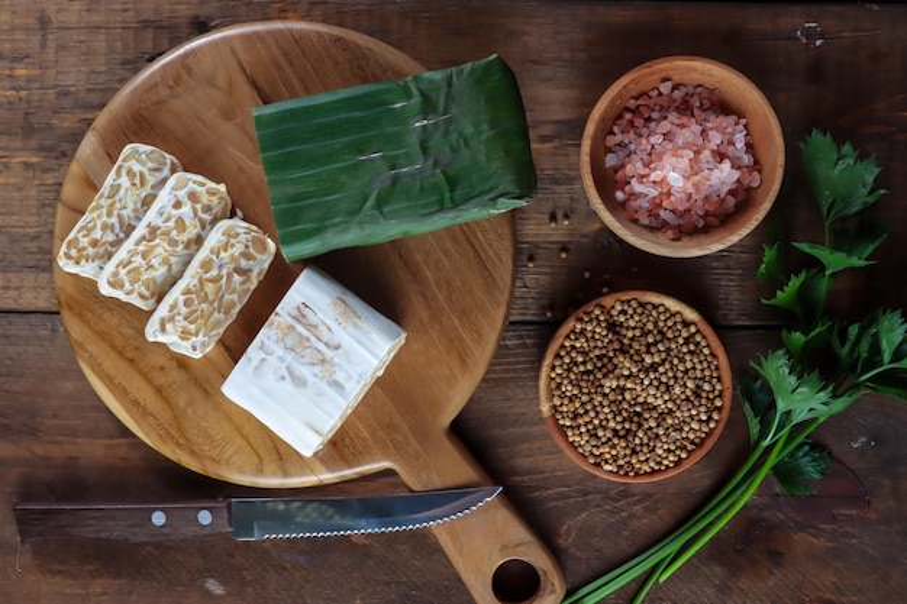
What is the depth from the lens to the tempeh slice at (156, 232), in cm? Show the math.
Opposite edges: (211, 180), (122, 302)
True size across the line of sight ≈ 6.5 cm
Apparent size = √((211 - 122)² + (302 - 180)²) = 151 px
Focal length ≈ 1630 px
Depth = focal length · true size / apparent size = 1630 · 6.5 / 151 = 70.2 cm
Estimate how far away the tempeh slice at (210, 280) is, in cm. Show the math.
Opposite edges: (256, 226), (169, 349)
True size across the line of sight ≈ 6.5 cm
Apparent size = √((256 - 169)² + (349 - 226)²) = 151 px
Depth = focal length · true size / apparent size = 1630 · 6.5 / 151 = 70.2 cm
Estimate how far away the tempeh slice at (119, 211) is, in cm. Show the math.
Opposite edges: (160, 149), (65, 272)
True size across the line of sight ≈ 6.7 cm
Apparent size = √((160 - 65)² + (272 - 149)²) = 155 px
Depth = focal length · true size / apparent size = 1630 · 6.7 / 155 = 70.5 cm
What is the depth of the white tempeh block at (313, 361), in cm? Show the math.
Opposite edges: (359, 298), (266, 427)
True size across the line of sight ≈ 6.8 cm
Apparent size = √((359 - 266)² + (427 - 298)²) = 159 px
Depth = focal length · true size / apparent size = 1630 · 6.8 / 159 = 69.7 cm
